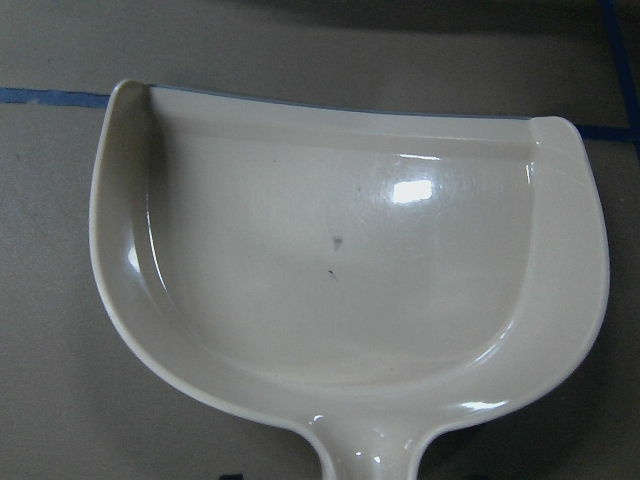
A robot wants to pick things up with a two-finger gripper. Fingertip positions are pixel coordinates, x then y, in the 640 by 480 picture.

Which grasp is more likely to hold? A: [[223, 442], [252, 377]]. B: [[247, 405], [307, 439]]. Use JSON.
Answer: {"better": "A", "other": "finger_hits_object"}

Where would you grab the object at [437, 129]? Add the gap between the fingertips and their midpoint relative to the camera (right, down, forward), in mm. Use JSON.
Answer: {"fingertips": [[261, 443], [268, 392]], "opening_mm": 21, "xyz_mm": [-24, 76, 201]}

